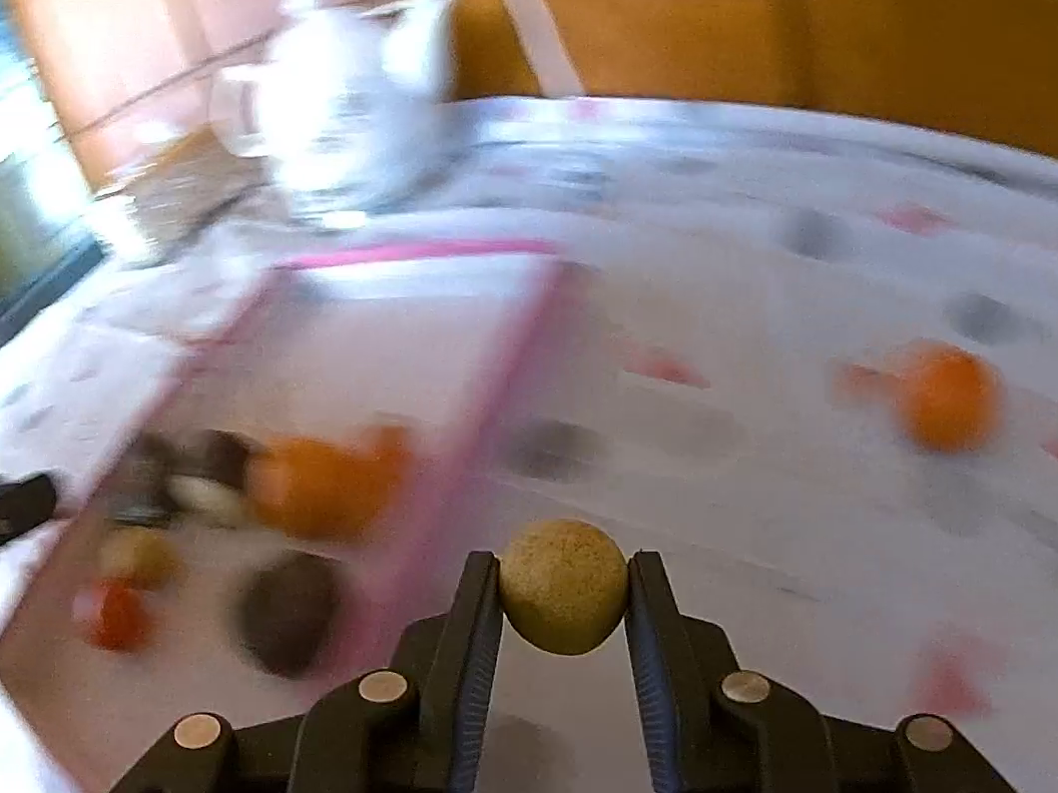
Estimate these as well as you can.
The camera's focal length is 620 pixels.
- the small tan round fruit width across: 2.3 centimetres
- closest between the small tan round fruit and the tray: The small tan round fruit
